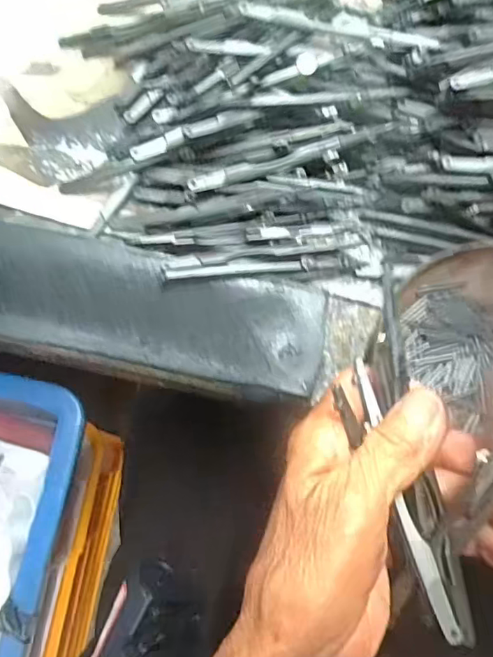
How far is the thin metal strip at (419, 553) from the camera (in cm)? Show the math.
Endpoints: (361, 359), (450, 644)
Physical span ≈ 11.3 cm
Span in the image = √((450 − 361)² + (644 − 359)²) = 299 px
Focal length ≈ 540 px
Depth = focal length × physical span / span in the image = 540 × 11.3 / 299 = 20.4 cm
